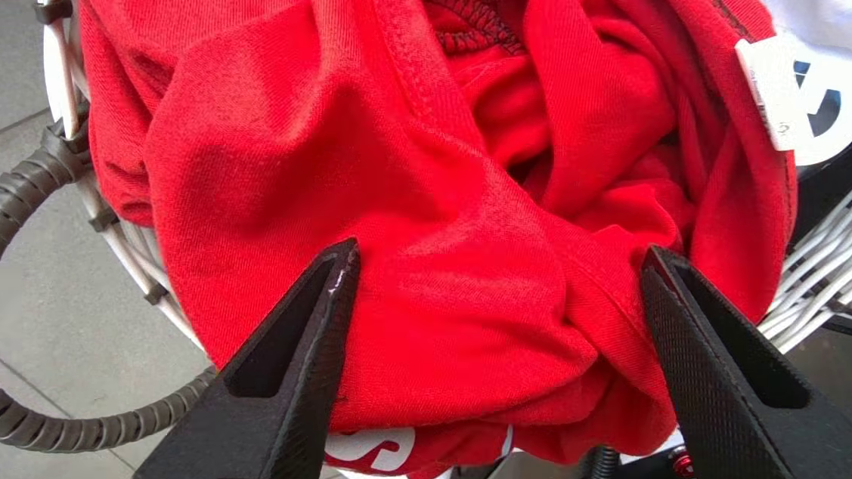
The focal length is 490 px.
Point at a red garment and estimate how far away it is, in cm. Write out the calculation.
Position in the image: (519, 138)
Endpoints: (159, 238), (787, 238)
Apparent size = 787 - 159 = 628 px
Physical size ≈ 15.4 cm
Depth = focal length × physical size / apparent size = 490 × 15.4 / 628 = 12.0 cm
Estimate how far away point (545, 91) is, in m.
0.124
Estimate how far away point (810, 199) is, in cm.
23.1
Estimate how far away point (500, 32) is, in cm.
12.9
